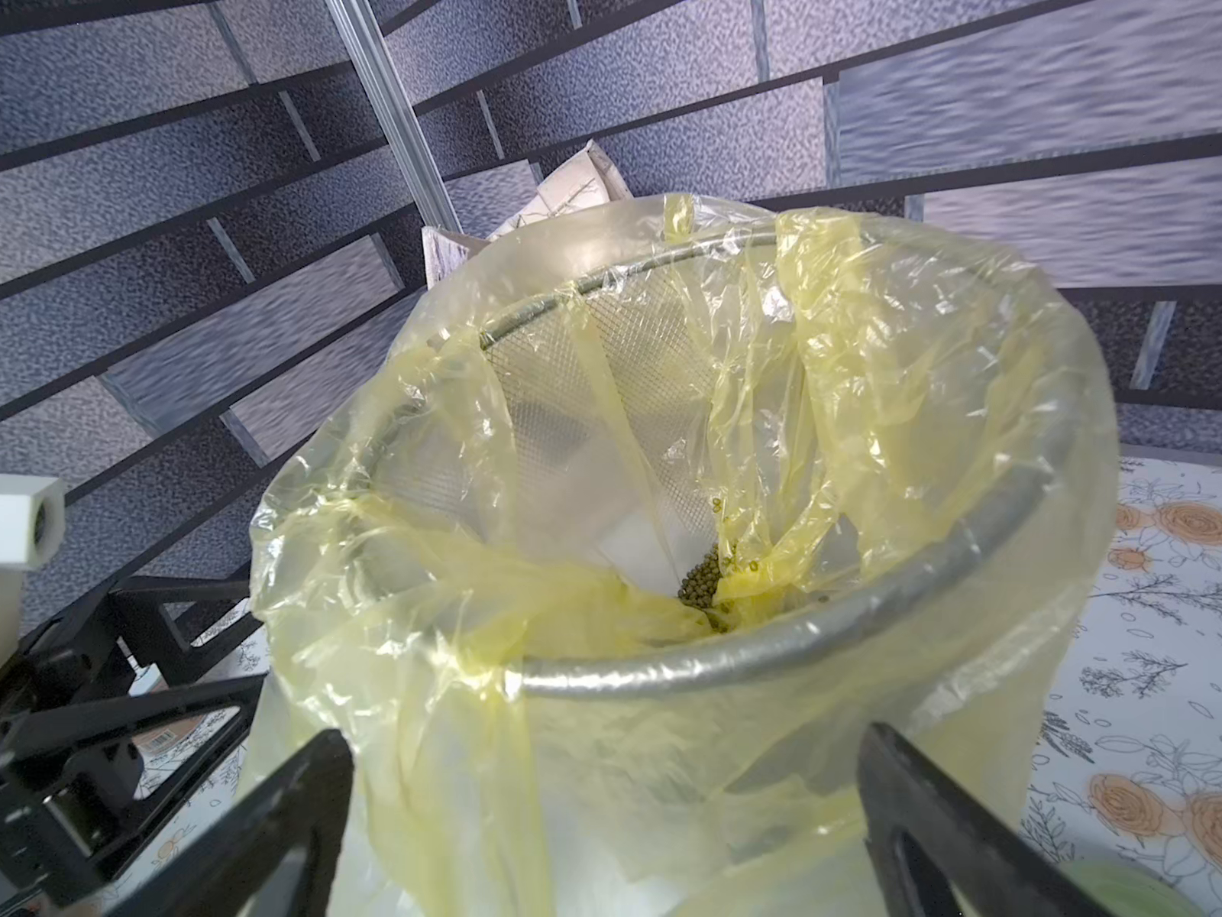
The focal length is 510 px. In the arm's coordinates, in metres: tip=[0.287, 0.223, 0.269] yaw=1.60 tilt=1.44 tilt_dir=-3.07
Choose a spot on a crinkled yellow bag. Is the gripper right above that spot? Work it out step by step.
Crinkled yellow bag: pixel (816, 393)
Where the gripper would land: (658, 864)
Gap right in the image ~ 0.092 m
Gap up in the image ~ 0.164 m
Image right, in the arm's axes = (cos(yaw), sin(yaw)) = (cos(1.60), sin(1.60)) = (-0.029, 1.000)
Image up, in the arm's axes = (-sin(yaw), cos(yaw)) = (-1.000, -0.029)
Move = gap right * image right + gap up * image up = 0.092 * (-0.029, 1.000) + 0.164 * (-1.000, -0.029) = (-0.167, 0.087) m
Target = tip + move = (0.287, 0.223) + (-0.167, 0.087) = (0.120, 0.310) m
Length of the move = sqrt((-0.167)**2 + 0.087**2) = 0.188 m
Lined up (within 0.02 m)? 0.188 >= 0.02, so no
